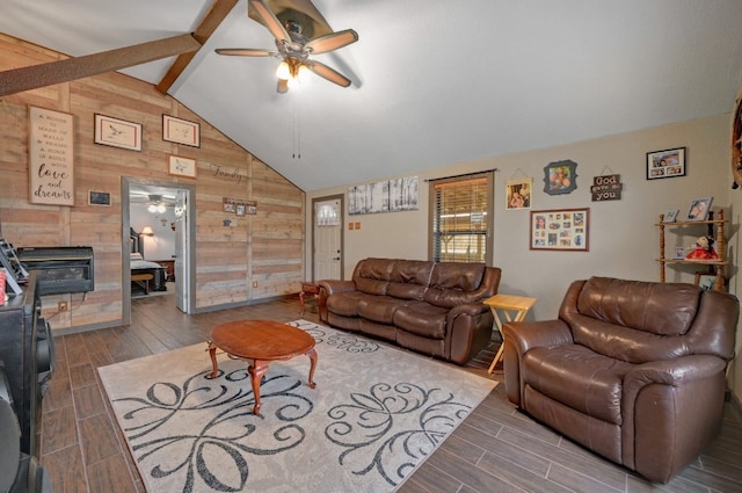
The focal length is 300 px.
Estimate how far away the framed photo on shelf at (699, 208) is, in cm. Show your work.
Endpoints: (686, 218), (712, 197)
Actual size ~ 28.9 cm
Apparent size = sqrt((712 - 686)**2 + (218 - 197)**2) = 33 px
Distance = focal length * actual size / apparent size = 300 * 28.9 / 33 = 262.7 cm
